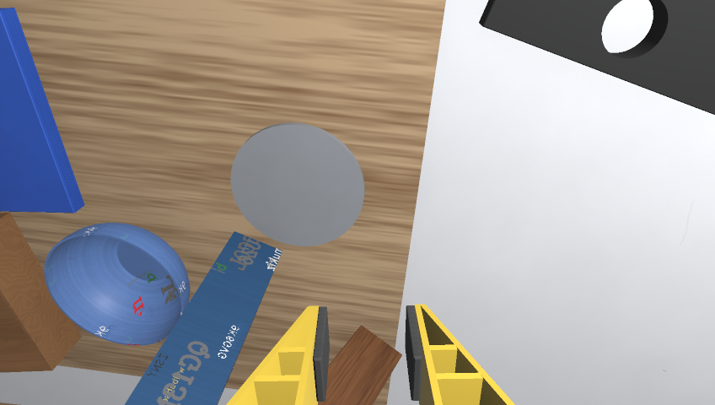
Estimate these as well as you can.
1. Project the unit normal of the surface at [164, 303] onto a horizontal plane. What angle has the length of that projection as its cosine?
45°
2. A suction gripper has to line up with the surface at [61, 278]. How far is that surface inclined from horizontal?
78°
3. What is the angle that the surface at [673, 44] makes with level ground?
0°
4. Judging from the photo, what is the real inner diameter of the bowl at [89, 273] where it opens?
9.1 cm
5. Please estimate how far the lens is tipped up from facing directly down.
29°
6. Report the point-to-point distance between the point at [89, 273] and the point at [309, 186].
18.0 cm
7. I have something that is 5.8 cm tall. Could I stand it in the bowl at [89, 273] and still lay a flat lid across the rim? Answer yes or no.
No
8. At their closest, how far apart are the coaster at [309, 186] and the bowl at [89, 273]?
5.2 cm
